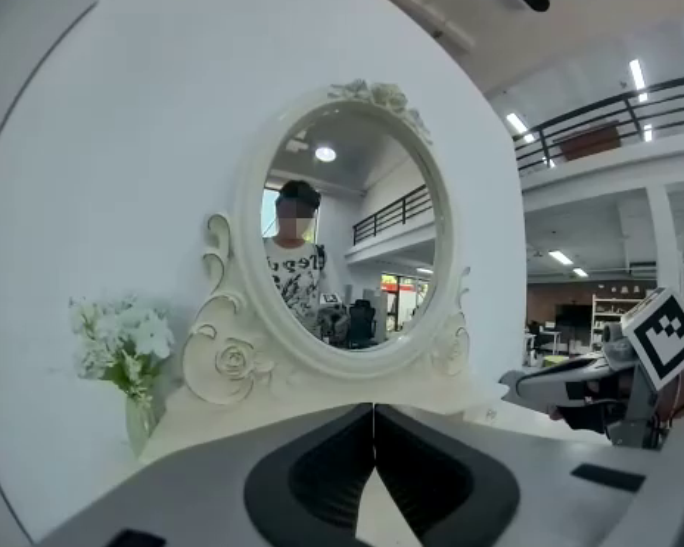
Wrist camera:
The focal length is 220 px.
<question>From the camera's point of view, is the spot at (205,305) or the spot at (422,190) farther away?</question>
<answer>spot at (422,190)</answer>
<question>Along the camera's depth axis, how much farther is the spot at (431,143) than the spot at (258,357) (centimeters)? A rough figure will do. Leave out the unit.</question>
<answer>19</answer>
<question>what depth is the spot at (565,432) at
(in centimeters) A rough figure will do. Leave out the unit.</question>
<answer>29</answer>
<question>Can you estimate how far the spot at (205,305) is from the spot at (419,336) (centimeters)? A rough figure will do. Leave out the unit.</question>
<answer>43</answer>
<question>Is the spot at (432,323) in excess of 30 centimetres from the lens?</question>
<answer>Yes.</answer>
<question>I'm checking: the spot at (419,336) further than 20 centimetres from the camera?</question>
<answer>Yes.</answer>
